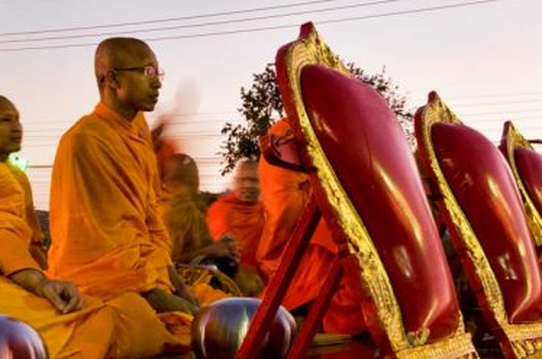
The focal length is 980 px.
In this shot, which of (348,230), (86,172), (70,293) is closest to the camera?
(348,230)

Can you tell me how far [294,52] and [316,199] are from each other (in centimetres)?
39

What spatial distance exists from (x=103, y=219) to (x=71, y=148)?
1.31 ft

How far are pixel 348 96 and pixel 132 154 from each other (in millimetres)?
2948

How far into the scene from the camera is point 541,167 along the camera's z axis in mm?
4465

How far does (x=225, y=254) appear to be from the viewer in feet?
21.5

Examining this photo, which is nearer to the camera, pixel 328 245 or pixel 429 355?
pixel 429 355

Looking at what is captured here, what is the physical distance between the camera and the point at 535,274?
3.33 m

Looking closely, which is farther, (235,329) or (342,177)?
(235,329)

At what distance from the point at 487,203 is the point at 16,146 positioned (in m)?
3.44

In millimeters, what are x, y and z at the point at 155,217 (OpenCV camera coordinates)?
(-627, 209, 5343)

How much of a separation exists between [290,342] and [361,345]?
1.66 meters

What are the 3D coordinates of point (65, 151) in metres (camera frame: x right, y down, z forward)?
(-1.05, -0.15, 5.04)

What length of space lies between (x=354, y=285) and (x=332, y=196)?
211mm

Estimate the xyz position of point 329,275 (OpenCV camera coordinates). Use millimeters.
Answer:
(157, 258, 2624)

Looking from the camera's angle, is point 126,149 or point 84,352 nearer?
point 84,352

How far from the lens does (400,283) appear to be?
2298 millimetres

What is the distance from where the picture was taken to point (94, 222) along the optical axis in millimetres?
4974

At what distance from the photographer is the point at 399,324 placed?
2.23 meters

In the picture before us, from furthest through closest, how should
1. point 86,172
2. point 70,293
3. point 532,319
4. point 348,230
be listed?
point 86,172
point 70,293
point 532,319
point 348,230

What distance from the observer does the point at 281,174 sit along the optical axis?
6289 mm

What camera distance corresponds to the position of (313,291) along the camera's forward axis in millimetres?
5848

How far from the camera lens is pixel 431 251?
2.43 meters
